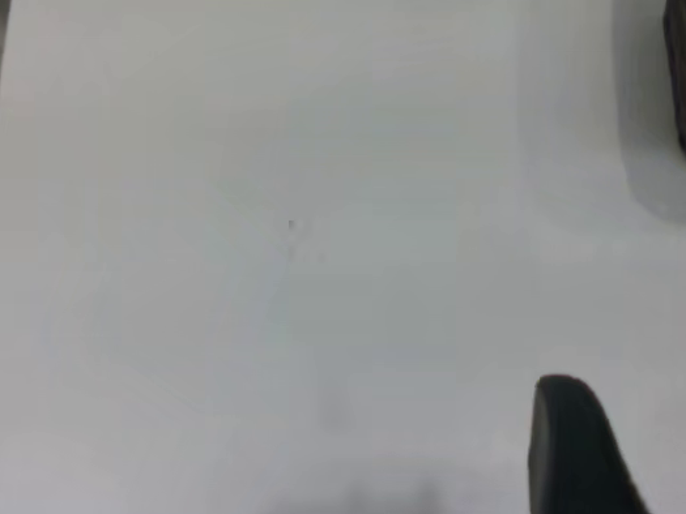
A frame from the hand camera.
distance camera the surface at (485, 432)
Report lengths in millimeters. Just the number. 495
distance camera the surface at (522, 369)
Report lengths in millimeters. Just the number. 505
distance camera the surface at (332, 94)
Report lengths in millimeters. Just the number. 571
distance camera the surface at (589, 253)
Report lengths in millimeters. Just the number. 524
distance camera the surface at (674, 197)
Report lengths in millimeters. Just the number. 531
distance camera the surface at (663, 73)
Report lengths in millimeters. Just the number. 558
